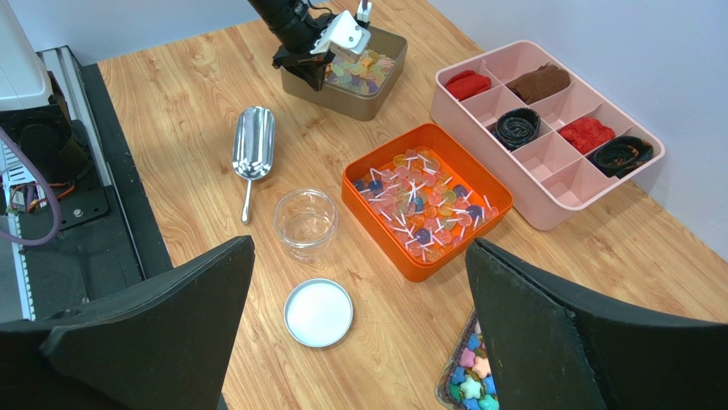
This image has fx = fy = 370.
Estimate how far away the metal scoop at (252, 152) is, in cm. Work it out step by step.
True size: about 17.7 cm
Edge pixels: (246, 224), (257, 106)
Apparent size = sqrt((257 - 246)^2 + (224 - 106)^2) = 119 px
Distance = focal length * true size / apparent size = 370 * 17.7 / 119 = 55.0 cm
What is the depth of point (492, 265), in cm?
11.9
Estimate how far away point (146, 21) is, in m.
0.714
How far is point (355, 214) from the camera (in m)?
0.540
